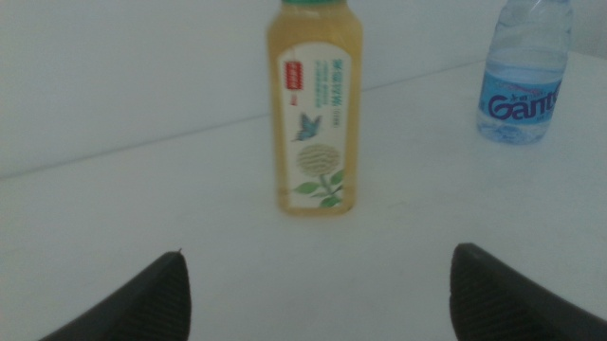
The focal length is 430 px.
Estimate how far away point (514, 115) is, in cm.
37.2
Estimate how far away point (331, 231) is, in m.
0.308
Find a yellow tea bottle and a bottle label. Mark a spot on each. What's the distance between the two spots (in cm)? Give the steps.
Yellow tea bottle: at (315, 31), depth ≈ 24.9 cm
Bottle label: at (315, 62), depth ≈ 25.3 cm
Difference across the image ≈ 1.7 cm
Depth difference = 25.3 - 24.9 = 0.4 cm
Distance = sqrt(difference across the image^2 + depth difference^2) = sqrt(1.7^2 + 0.4^2) = 1.7 cm
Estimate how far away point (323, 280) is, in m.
0.267
